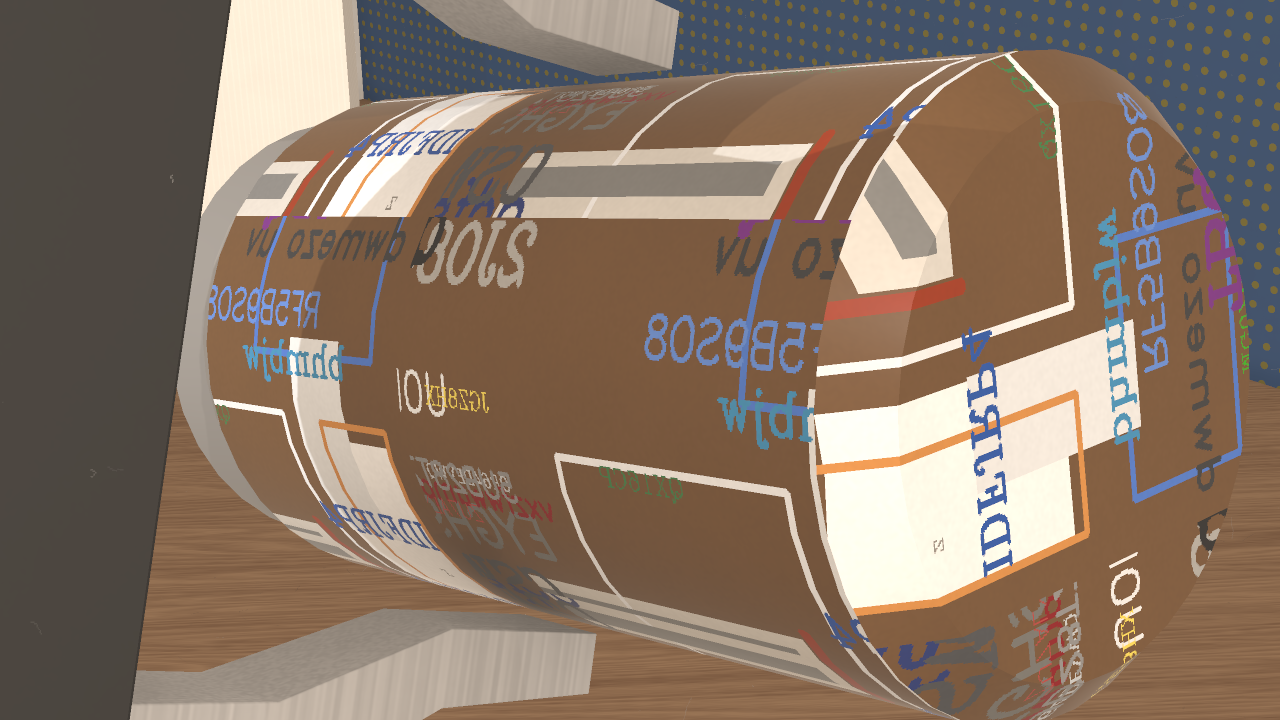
**How far away does the jar at (750, 364) sit from the point where this was shot in cm? Just the number.**
19.8

**What's the distance to point (170, 444) from the camera position in cm? Just the number.**
241.7

**camera to point (772, 589) distance pls
Answer in cm. Just the number.**
20.6

**How distant is point (162, 528) from the jar at (750, 364) in cm? Just the number.**
210.0

**What distance separates point (485, 27) from the camera in cm? Just the number.**
24.9

